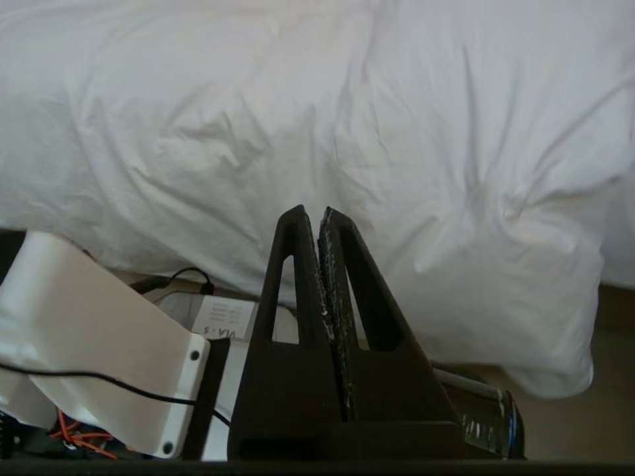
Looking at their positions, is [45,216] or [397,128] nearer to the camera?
[397,128]

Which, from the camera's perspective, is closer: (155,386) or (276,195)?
(155,386)

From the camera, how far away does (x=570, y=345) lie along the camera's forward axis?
1.921 feet

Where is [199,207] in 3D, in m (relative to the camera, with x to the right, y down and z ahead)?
(-0.197, -0.050, 0.700)

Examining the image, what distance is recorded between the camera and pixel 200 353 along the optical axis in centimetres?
44.9

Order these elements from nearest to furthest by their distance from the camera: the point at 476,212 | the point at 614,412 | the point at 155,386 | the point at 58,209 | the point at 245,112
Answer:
1. the point at 155,386
2. the point at 476,212
3. the point at 245,112
4. the point at 58,209
5. the point at 614,412

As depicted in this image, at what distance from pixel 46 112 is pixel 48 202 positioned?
16.8cm

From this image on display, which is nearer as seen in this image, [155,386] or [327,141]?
[155,386]

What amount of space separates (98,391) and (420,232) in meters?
0.385

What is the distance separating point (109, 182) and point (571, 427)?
103.7cm

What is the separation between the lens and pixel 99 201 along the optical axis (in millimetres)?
743

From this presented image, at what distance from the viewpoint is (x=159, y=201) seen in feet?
2.287

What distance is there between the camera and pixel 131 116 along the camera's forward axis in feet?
2.159

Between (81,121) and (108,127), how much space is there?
0.049 m

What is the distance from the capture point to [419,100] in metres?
0.509

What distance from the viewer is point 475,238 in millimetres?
507

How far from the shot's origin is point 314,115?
0.588m

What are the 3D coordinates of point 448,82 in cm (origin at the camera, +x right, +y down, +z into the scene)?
(14.8, -17.6, 49.8)

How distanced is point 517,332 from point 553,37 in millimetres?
355

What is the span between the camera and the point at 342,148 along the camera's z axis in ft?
1.795

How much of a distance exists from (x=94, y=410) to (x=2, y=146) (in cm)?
62.9

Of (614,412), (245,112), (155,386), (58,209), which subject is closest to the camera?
(155,386)

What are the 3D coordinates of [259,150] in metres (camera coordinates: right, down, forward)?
(-0.086, -0.128, 0.623)
